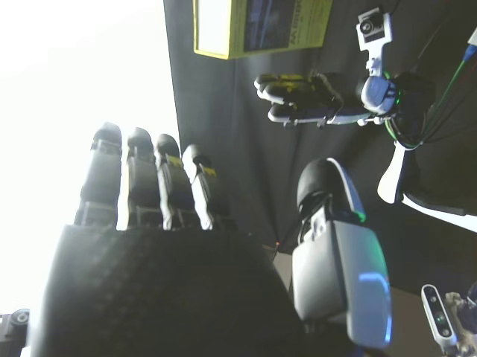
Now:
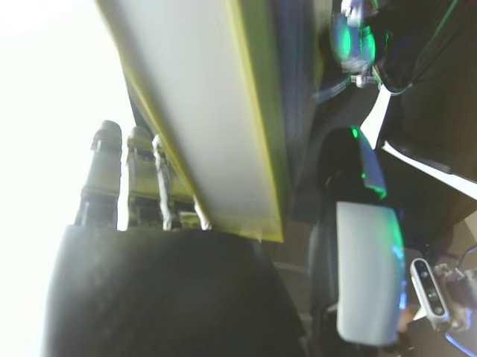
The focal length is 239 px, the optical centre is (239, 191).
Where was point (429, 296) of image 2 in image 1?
[437, 319]
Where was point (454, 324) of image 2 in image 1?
[463, 349]
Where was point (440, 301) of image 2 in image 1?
[448, 324]
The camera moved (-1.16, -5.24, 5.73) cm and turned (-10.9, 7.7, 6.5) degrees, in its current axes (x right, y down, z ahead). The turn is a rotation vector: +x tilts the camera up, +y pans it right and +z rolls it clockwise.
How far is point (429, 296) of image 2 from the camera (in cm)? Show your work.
In image 1: (437, 319)
Lens distortion: too large to triangulate
Estimated depth ≈ 27.6 cm
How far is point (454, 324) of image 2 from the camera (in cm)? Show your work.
In image 1: (463, 349)
Lens distortion: too large to triangulate
Estimated depth ≈ 25.8 cm
